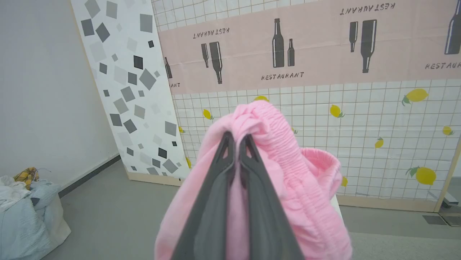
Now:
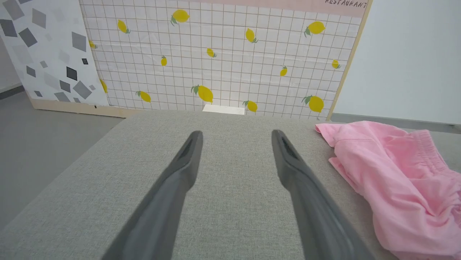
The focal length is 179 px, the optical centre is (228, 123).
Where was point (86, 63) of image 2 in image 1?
[175, 144]
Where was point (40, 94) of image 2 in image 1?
[135, 169]
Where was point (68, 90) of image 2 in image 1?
[158, 166]
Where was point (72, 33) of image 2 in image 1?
[165, 122]
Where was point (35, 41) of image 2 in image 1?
[135, 128]
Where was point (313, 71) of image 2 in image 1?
[418, 140]
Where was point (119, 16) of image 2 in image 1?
[204, 106]
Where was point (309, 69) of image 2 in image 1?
[412, 138]
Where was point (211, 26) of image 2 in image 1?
[291, 107]
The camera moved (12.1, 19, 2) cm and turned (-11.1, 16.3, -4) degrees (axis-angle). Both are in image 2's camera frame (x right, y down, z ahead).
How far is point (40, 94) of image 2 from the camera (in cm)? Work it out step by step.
Match in image 1: (135, 169)
Lens distortion: too large to triangulate
Depth by eye ≈ 94.3 cm
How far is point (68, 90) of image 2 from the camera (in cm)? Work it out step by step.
Match in image 1: (158, 166)
Lens distortion: small
Without the rotation = (158, 166) rotated by (11.1, -16.3, 4) degrees = (91, 127)
Shift in y = 127 - 90 = 37 px
Pixels from centre = 127 - 123 = 4 px
Depth = (focal length · move down - pixels from centre · move ahead) / shift = (179 · 19 - 4 · 2) / 37 = (3401 - 8) / 37 = 3393 / 37 = 91.7 cm
